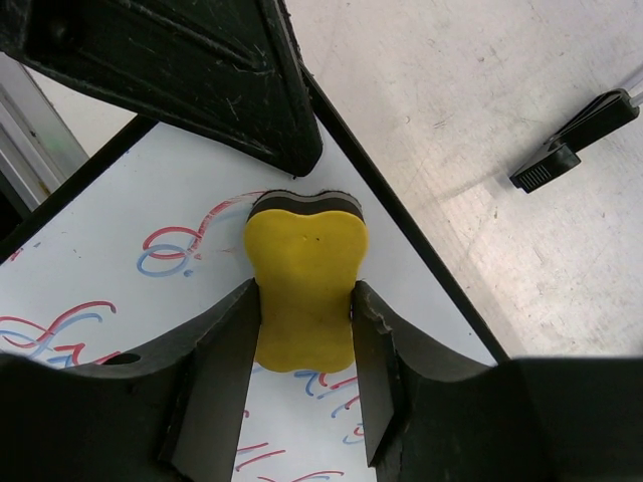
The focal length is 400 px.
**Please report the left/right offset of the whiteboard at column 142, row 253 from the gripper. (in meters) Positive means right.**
-0.062

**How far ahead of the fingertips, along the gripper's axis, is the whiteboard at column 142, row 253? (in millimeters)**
10

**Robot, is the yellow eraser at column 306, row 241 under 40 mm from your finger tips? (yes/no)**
yes

